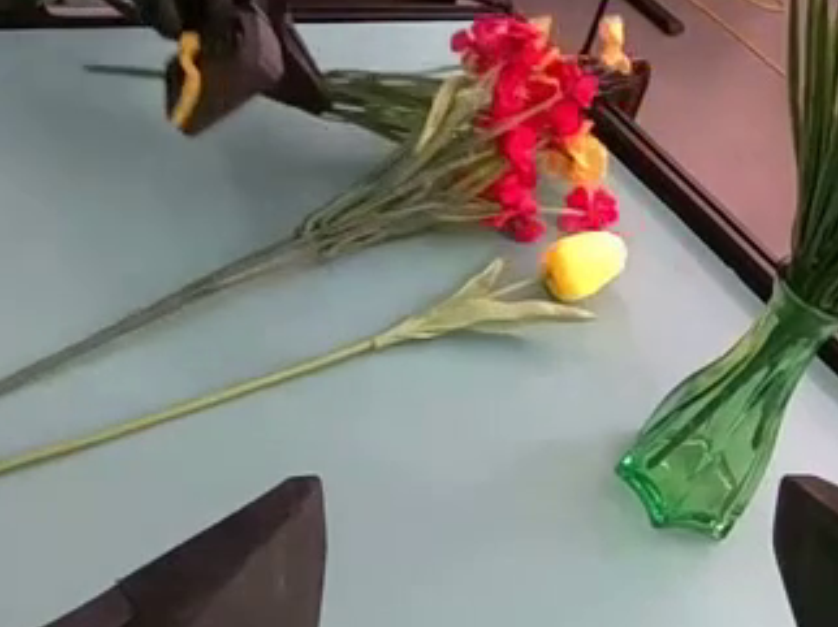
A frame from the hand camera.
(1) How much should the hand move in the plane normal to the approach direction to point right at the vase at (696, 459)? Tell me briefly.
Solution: Move 7.5 cm right and 10.5 cm down.
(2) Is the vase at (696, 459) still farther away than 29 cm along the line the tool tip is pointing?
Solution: No.
